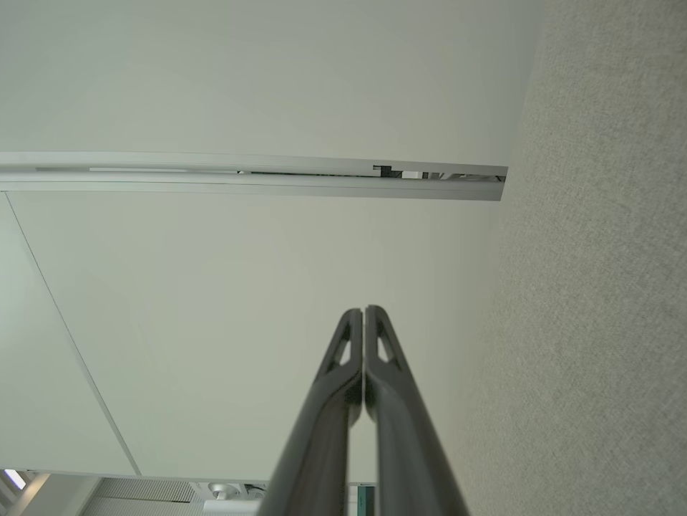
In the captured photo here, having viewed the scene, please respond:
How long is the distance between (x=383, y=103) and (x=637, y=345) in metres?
0.546

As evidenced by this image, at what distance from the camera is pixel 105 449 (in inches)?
37.99

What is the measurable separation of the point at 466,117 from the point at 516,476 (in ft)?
1.796

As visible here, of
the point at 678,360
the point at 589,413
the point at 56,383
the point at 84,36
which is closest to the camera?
the point at 678,360

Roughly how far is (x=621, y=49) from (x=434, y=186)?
45.3 cm

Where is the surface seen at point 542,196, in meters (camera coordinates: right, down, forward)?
(0.153, -0.047, 0.269)

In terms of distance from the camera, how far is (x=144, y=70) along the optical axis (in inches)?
23.96

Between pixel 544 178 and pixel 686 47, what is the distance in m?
0.125

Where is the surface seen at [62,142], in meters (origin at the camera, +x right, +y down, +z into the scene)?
(-0.497, -0.203, 0.651)

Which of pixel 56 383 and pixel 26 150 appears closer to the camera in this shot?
pixel 26 150

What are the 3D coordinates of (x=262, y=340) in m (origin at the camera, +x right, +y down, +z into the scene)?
(-0.188, 0.191, 0.820)

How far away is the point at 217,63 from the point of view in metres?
0.596

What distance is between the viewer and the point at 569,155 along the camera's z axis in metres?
0.234

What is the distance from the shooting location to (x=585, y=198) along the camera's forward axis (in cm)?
21.1

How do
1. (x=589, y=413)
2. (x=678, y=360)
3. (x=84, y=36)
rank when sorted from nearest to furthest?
(x=678, y=360) < (x=589, y=413) < (x=84, y=36)

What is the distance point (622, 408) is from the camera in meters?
0.162

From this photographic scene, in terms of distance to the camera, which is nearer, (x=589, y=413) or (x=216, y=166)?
(x=589, y=413)

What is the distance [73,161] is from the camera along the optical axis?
25.96 inches

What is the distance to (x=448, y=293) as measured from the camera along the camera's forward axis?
0.741m

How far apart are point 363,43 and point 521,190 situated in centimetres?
40.5

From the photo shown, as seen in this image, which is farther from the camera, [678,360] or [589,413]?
[589,413]

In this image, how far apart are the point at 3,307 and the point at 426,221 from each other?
93.6cm

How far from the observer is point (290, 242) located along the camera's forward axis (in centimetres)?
70.3
